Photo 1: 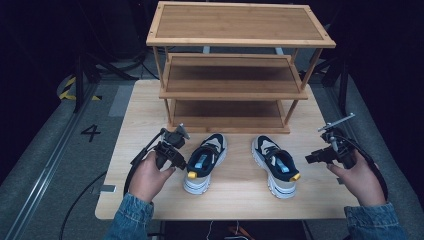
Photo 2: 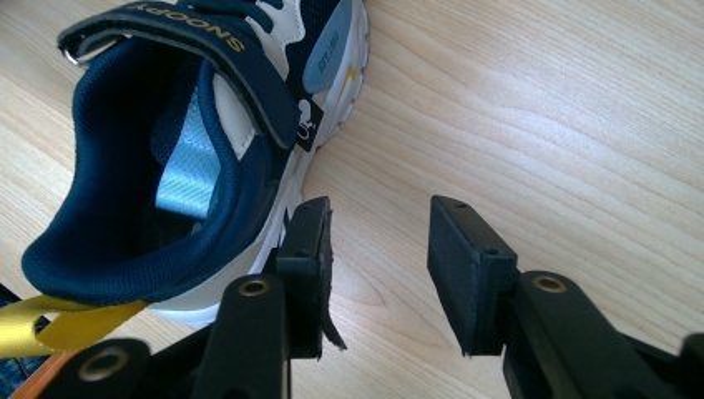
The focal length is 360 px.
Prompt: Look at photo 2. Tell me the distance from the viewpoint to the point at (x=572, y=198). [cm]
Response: 18.3 cm from the camera.

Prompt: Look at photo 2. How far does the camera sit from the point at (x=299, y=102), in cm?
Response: It's 14.9 cm away.

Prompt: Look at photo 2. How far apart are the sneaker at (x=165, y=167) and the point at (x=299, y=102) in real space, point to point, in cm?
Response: About 6.0 cm, straight-line.

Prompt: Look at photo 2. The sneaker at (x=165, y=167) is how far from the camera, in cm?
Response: 14.3 cm from the camera.

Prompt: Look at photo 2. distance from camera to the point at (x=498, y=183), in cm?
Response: Maybe 18.9 cm.

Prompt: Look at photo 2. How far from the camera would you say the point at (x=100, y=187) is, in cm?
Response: The depth is 13.3 cm.

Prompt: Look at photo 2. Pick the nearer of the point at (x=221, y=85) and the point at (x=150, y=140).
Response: It looks like the point at (x=221, y=85) is nearer.

